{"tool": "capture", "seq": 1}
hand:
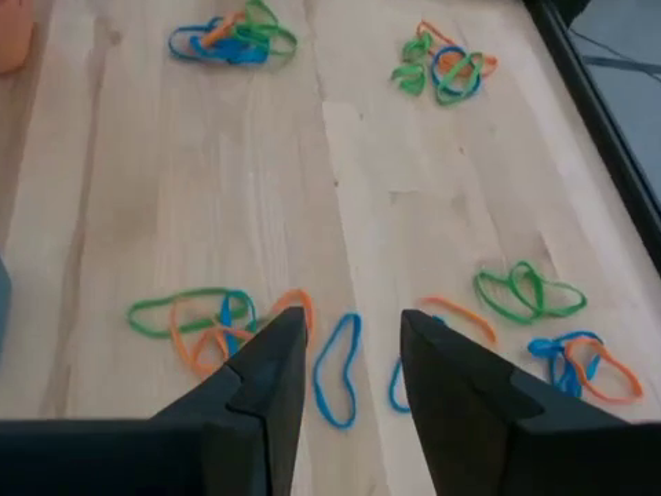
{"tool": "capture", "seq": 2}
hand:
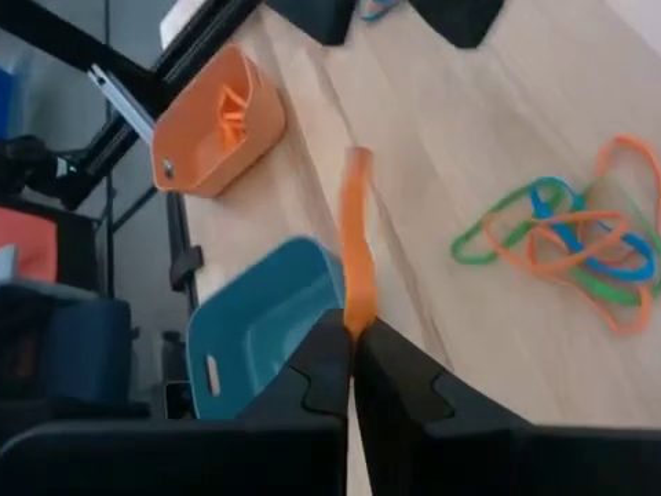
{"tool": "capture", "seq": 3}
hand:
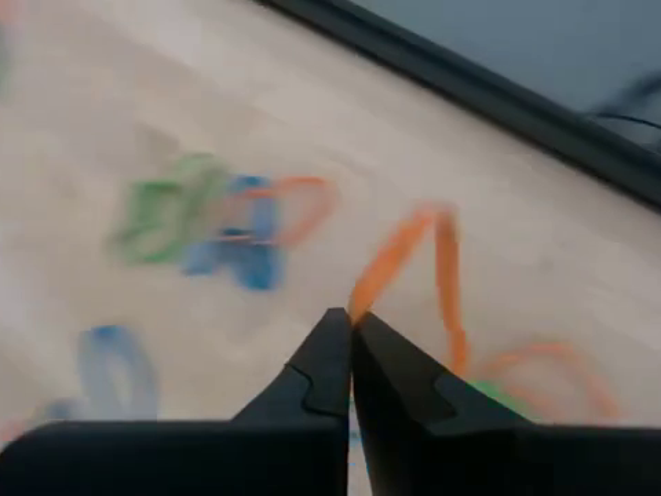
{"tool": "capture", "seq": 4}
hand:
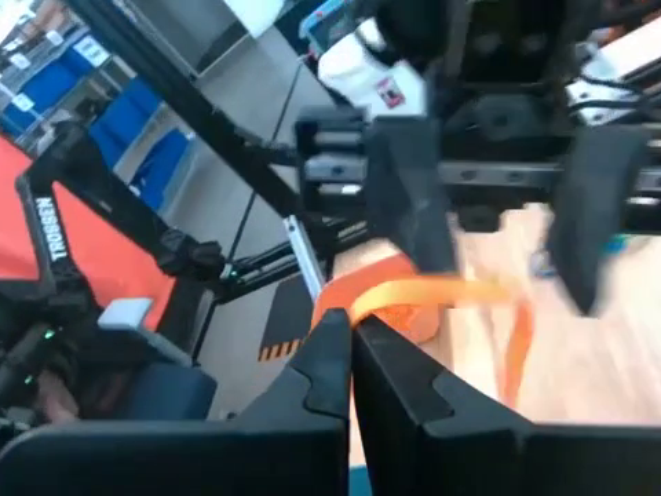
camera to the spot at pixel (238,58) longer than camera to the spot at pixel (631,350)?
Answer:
yes
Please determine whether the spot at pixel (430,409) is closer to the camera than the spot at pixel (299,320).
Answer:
yes
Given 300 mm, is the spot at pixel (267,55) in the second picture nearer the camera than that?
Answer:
no
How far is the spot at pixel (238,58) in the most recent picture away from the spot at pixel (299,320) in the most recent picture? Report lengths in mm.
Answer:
4106 mm
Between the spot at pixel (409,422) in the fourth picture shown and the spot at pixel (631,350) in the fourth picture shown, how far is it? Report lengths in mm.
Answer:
405 mm
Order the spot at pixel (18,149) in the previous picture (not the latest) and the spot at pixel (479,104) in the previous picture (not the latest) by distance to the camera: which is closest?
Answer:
the spot at pixel (479,104) in the previous picture (not the latest)
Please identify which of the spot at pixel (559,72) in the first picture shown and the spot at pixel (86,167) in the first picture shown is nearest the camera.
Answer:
the spot at pixel (86,167) in the first picture shown
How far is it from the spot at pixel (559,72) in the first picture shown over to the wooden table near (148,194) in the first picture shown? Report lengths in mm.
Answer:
486 mm
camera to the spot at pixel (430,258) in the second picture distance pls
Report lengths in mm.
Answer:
316 mm
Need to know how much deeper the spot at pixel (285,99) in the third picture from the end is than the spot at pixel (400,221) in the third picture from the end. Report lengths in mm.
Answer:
122 mm
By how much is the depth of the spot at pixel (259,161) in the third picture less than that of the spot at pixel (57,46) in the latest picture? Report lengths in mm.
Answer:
3065 mm
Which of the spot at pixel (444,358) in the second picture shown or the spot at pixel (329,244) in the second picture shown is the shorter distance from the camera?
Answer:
the spot at pixel (444,358) in the second picture shown
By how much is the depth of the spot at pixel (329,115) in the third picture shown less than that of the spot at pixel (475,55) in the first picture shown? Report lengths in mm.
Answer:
205 mm
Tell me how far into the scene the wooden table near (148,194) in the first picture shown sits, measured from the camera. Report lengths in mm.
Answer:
324 mm
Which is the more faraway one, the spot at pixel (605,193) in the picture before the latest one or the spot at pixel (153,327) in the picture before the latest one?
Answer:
the spot at pixel (153,327) in the picture before the latest one
